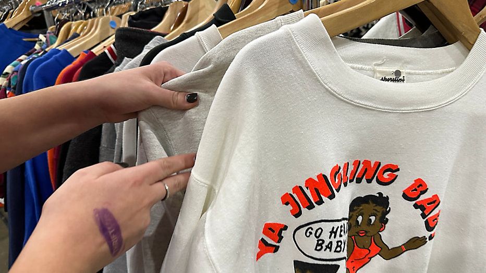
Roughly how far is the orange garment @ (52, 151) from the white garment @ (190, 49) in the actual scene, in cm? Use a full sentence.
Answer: The estimated distance from the white garment @ (190, 49) to the orange garment @ (52, 151) is 43.2 cm.
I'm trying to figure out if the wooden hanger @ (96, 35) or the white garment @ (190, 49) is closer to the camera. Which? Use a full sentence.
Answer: When the wooden hanger @ (96, 35) and the white garment @ (190, 49) are compared by distance to the camera, the closer is the white garment.
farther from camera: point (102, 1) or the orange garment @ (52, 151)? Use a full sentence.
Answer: Between point (102, 1) and the orange garment @ (52, 151), the object deeper in the scene is point (102, 1).
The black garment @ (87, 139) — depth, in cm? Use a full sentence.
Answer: The distance from the camera to the black garment @ (87, 139) is 77.3 cm.
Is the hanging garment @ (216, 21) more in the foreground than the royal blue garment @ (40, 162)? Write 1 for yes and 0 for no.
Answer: 1
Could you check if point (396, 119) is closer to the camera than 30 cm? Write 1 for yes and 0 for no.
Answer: 0
